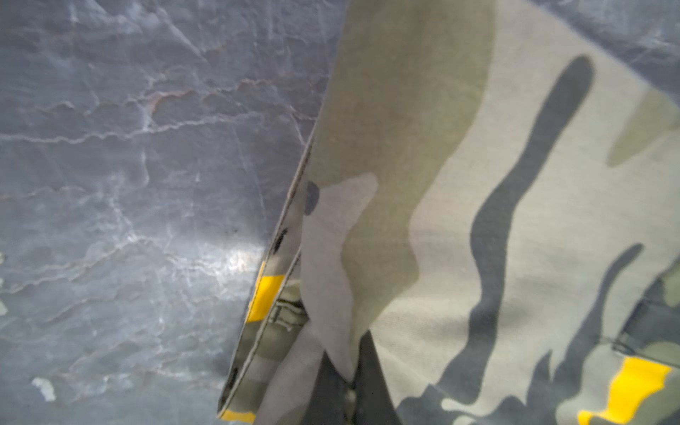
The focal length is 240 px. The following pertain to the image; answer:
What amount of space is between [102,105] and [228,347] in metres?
0.12

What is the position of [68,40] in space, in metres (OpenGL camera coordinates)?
(-0.086, 0.050, -0.075)

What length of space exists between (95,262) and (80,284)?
12mm

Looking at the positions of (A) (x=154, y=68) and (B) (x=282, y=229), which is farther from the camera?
(B) (x=282, y=229)

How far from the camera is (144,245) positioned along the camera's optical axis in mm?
101

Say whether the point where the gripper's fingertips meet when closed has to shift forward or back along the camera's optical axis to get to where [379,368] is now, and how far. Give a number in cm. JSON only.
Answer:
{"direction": "back", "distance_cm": 2.2}

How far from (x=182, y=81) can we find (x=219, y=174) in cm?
3.3

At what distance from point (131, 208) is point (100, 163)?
0.058 ft

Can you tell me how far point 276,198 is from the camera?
106mm

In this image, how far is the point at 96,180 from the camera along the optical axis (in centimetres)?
9.0

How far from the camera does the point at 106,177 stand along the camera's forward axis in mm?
90

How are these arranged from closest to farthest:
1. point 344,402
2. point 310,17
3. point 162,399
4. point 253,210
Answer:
point 344,402, point 310,17, point 253,210, point 162,399

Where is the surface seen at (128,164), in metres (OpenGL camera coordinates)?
(-0.081, 0.016, -0.090)

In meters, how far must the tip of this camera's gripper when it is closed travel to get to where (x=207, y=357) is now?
0.08

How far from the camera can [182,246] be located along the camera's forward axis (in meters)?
0.10

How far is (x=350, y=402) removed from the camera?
6.5cm

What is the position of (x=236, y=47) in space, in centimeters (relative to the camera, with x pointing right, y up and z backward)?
(-3.7, 5.3, -8.4)

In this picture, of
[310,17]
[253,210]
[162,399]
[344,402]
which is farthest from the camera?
[162,399]

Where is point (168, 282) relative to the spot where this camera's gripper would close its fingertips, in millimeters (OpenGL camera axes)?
(-79, 20, -15)

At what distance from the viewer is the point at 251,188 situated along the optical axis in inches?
4.03

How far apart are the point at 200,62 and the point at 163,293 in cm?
9.5

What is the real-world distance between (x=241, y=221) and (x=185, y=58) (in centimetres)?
6.0

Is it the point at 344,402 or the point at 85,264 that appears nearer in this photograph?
the point at 344,402

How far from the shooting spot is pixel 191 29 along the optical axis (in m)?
0.08

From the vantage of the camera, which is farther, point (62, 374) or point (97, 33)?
point (62, 374)

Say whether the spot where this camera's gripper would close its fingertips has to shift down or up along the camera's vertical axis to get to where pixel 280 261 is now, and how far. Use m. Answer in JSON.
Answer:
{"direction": "up", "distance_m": 0.027}

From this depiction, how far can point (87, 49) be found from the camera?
77 millimetres
